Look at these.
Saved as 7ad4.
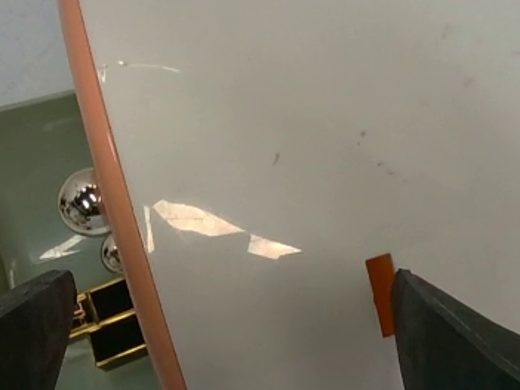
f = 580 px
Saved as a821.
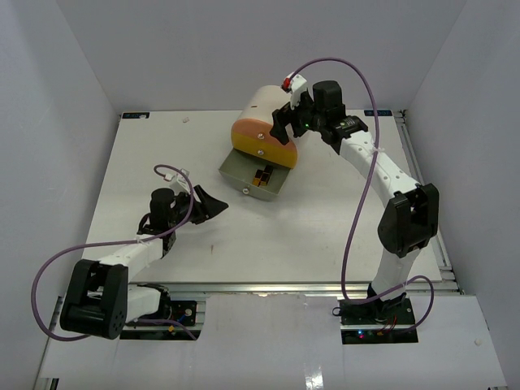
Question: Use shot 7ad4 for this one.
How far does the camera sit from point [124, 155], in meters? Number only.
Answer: 0.141

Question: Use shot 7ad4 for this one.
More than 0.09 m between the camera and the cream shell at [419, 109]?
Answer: Yes

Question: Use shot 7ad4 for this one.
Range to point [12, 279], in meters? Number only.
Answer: 0.360

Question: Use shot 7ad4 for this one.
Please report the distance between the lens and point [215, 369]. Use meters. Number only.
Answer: 0.141

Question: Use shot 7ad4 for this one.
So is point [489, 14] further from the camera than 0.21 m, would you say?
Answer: No

